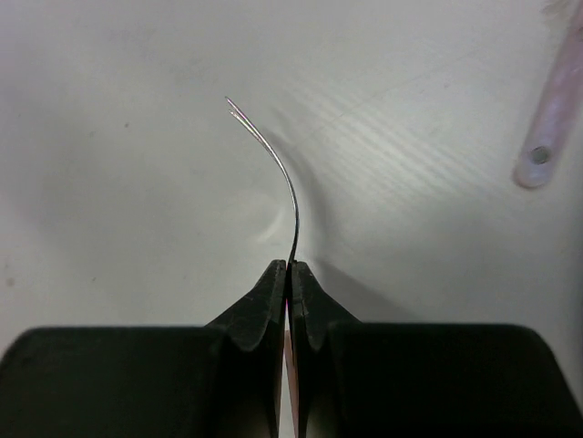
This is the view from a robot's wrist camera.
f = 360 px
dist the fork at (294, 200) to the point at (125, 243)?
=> roughly 11.3 cm
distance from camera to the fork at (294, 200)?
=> roughly 17.6 cm
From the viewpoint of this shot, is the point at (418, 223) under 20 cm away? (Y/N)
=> Y
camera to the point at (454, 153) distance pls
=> roughly 15.0 cm
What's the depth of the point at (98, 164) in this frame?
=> roughly 22.5 cm
